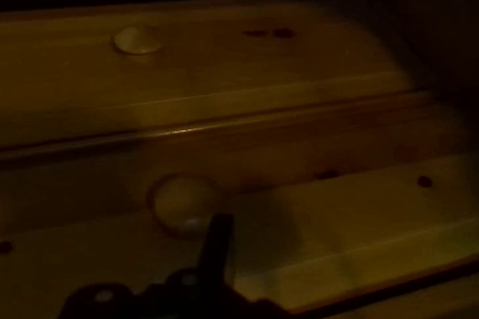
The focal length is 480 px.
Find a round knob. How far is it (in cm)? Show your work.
Pixel: (137, 41)
Edge pixels: (114, 45), (156, 36)
Apparent size = √((156 - 114)² + (45 - 36)²) = 43 px
Physical size ≈ 4.1 cm
Distance = focal length × physical size / apparent size = 480 × 4.1 / 43 = 45.8 cm
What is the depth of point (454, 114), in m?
0.423
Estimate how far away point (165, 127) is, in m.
0.375
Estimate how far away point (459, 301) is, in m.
0.294
